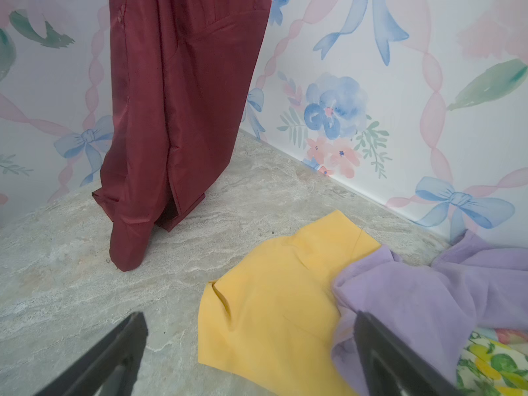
<question>If you covered the half of the photo that does show the part of the lemon-print cloth at <494, 370>, which half would stay visible, right or left?</question>
<answer>Left</answer>
<question>A puck slides from the dark maroon cloth at <184, 46> horizontally toward the left border of the image. Will it go over the image's central vertical line?</question>
<answer>No</answer>
